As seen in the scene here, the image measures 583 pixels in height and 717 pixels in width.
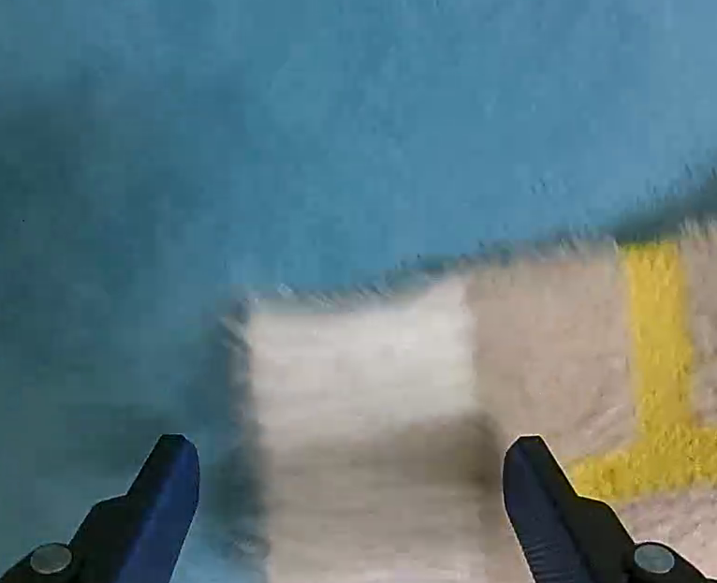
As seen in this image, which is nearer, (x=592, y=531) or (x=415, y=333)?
(x=592, y=531)

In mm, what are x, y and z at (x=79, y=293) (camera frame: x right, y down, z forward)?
(-63, 1, 120)

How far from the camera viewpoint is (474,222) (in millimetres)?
133

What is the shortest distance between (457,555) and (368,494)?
2.8 centimetres

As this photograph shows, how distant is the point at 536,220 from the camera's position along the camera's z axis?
136mm

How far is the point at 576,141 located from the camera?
0.136 m

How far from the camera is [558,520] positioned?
3.36 inches

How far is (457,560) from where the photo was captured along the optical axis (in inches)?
5.14

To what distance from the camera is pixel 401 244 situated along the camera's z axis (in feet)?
0.429

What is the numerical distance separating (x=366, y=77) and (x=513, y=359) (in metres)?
0.074

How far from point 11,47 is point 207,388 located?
9.4 cm

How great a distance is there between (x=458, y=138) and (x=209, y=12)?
65 mm

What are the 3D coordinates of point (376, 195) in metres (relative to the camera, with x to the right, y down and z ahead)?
(0.004, -0.022, 0.129)

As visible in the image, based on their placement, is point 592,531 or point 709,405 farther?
point 709,405

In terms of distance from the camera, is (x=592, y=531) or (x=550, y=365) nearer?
(x=592, y=531)

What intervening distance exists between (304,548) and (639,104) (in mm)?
145

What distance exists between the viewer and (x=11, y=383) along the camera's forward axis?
0.120 m

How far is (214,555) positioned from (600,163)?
0.461 feet

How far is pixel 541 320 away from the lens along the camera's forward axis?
132 millimetres

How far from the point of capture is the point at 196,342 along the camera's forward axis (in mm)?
126

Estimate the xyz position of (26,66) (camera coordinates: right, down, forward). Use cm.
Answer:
(-7.7, -5.2, 11.1)
